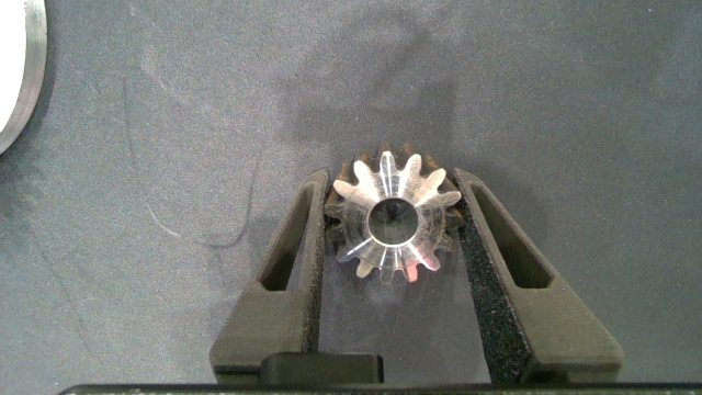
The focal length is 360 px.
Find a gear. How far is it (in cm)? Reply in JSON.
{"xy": [393, 204], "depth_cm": 10.8}
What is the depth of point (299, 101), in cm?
12.2
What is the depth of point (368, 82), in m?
0.119
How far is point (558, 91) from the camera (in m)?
0.118
